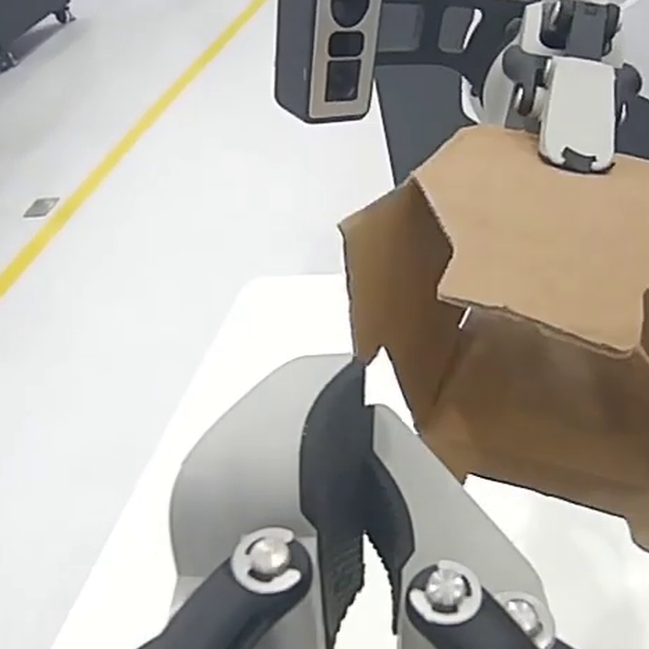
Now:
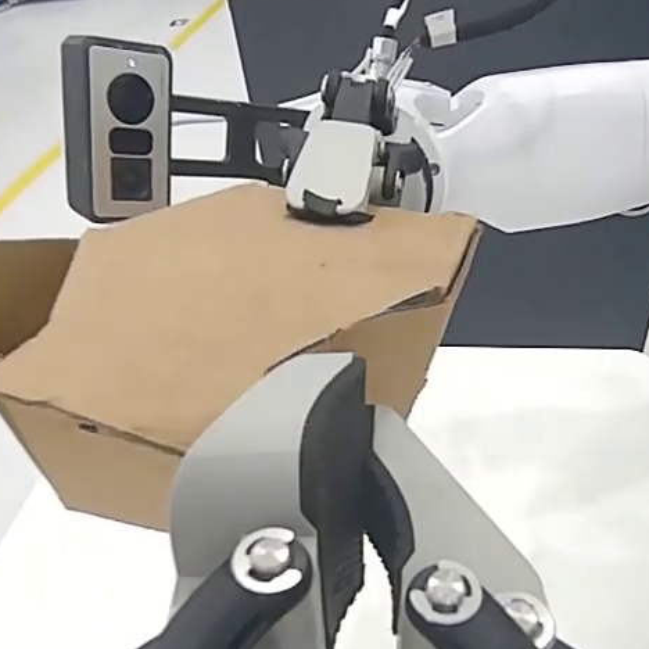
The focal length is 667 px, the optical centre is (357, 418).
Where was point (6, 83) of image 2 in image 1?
[118, 30]
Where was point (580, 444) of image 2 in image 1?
out of view
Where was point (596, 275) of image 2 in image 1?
out of view
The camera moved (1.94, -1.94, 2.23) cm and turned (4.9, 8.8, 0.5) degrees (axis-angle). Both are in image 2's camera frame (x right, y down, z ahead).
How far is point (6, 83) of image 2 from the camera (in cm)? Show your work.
Match in image 1: (118, 30)
Lens distortion: too large to triangulate
Depth by eye ≈ 372.0 cm
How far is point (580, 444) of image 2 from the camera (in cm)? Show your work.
Match in image 1: out of view, so can't triangulate
Depth by eye ≈ 60.1 cm
